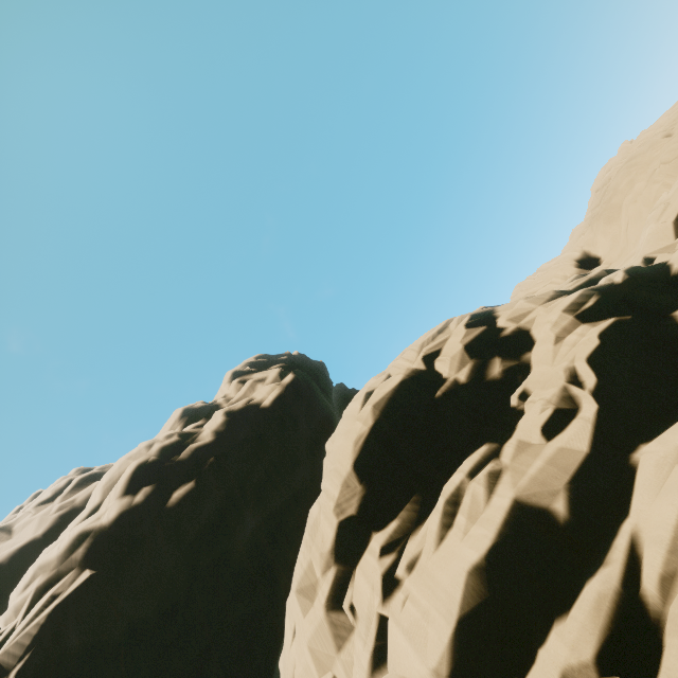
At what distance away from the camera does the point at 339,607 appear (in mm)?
10625

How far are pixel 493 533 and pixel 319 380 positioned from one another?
38.2m

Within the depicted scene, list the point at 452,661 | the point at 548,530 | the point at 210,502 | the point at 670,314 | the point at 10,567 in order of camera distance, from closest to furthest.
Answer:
the point at 452,661 → the point at 548,530 → the point at 670,314 → the point at 210,502 → the point at 10,567

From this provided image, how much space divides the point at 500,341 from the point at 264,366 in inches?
1404

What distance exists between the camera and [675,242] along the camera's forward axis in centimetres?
1504

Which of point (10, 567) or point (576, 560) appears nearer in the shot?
point (576, 560)

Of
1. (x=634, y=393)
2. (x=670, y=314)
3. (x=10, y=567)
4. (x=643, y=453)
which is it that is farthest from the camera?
(x=10, y=567)

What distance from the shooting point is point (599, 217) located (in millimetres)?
27516

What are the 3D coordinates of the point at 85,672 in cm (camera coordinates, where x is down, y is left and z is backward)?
(1714, 1305, -1744)

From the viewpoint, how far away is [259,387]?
35.4 m

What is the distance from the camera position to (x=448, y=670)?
738 centimetres

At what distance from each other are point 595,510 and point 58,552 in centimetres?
2979

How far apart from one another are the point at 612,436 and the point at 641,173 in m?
23.9

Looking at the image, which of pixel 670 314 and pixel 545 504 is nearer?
pixel 545 504

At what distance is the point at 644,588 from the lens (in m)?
6.60

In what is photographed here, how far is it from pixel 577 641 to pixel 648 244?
57.4ft

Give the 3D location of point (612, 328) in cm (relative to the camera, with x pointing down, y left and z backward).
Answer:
(-35, -952, -1179)

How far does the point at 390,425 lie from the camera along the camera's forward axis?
13.1 metres

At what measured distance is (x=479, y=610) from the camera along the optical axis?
292 inches

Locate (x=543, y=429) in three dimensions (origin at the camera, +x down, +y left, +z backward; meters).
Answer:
(2.77, -6.28, -10.38)

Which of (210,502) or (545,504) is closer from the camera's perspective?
(545,504)

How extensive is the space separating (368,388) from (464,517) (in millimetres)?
7704

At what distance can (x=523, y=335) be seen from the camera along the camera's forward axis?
14406 millimetres
